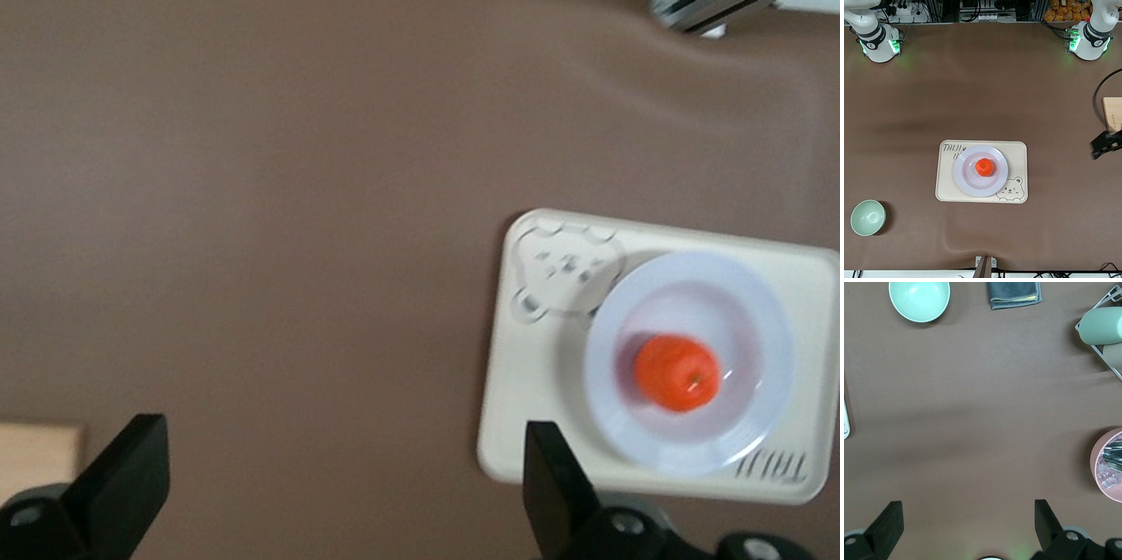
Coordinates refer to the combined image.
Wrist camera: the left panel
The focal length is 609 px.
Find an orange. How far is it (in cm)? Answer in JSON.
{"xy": [674, 371], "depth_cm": 56.9}
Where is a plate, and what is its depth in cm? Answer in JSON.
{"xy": [750, 312], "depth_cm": 62.6}
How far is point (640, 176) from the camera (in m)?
0.62
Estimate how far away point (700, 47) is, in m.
0.62
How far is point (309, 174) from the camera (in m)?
0.58
